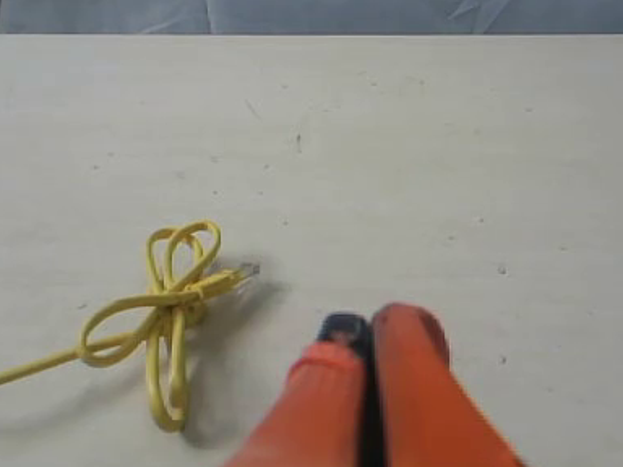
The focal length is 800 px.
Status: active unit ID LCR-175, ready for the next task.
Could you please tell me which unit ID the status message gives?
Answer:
The active unit ID is LCR-175.
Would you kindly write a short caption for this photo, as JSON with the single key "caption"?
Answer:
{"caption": "Orange gripper fingers near a looped yellow cord"}
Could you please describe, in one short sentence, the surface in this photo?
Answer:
It is a pale, flat surface with small dark marks and scuffs.
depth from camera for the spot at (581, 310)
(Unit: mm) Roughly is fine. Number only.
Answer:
391
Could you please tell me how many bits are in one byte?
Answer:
Eight bits
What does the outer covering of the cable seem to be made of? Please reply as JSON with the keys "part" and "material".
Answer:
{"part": "outer covering of the cable", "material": "plastic"}
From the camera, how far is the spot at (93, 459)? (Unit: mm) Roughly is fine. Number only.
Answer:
345
